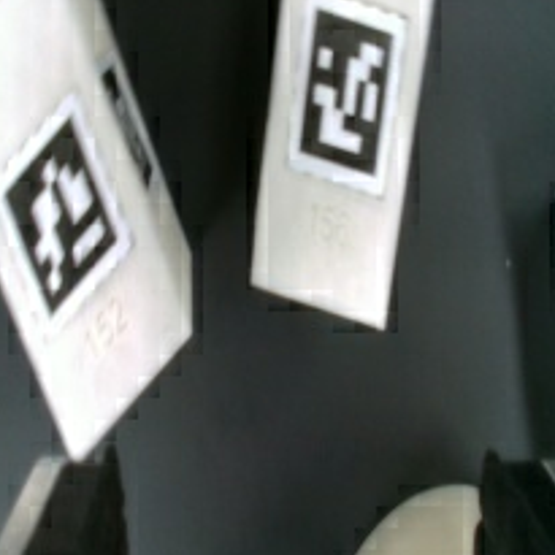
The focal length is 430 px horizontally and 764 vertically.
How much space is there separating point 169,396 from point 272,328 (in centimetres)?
3.7

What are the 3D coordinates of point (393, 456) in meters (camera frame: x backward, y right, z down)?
(-0.150, 0.040, 0.035)

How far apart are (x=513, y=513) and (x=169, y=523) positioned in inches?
4.27

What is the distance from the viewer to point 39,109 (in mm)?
102

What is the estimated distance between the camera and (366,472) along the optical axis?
0.150 m

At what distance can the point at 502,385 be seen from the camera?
0.151m

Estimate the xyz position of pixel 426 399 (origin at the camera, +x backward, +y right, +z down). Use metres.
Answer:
(-0.149, 0.051, 0.024)

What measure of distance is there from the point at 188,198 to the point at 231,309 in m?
0.025

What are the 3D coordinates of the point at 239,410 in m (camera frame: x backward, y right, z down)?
(-0.145, -0.013, 0.025)

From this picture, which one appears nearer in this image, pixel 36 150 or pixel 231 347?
pixel 36 150

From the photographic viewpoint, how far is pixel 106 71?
0.373 ft

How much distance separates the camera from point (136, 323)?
0.107 meters

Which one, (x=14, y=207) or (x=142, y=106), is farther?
(x=142, y=106)

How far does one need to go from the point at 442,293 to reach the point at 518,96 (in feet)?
0.146

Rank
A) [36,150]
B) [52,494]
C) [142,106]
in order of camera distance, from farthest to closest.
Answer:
[142,106] > [36,150] > [52,494]

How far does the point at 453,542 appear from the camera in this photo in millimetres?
144

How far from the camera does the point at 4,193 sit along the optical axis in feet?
0.339

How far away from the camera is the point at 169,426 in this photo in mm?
144

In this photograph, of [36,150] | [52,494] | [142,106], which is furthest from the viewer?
[142,106]

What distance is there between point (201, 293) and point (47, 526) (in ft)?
0.254

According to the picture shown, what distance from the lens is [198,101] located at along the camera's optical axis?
13.7 centimetres

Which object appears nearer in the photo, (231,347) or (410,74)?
(410,74)

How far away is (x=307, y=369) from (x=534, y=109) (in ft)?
0.297
